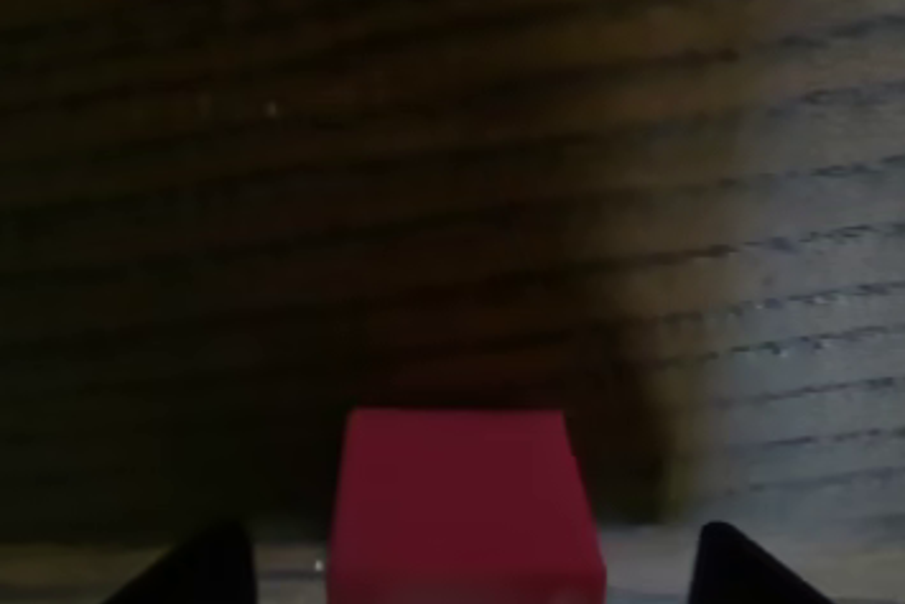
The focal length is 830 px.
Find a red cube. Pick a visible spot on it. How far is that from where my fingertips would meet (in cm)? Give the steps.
Where the fingertips would meet: pixel (463, 570), depth ≈ 9.6 cm
Red cube: pixel (465, 569), depth ≈ 7.2 cm
Ahead = object depth - fingertip depth = 7.2 - 9.6 = -2.4 cm
Right of the fingertips ≈ 0.0 cm
Down from the fingertips ≈ -0.9 cm
Straight-line distance = √(ahead² + right² + down²) = √((-2.4)² + 0.0² + (-0.9)²) = 2.6 cm
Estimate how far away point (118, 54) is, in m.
0.081
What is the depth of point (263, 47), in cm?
8.2
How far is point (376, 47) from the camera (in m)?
0.082
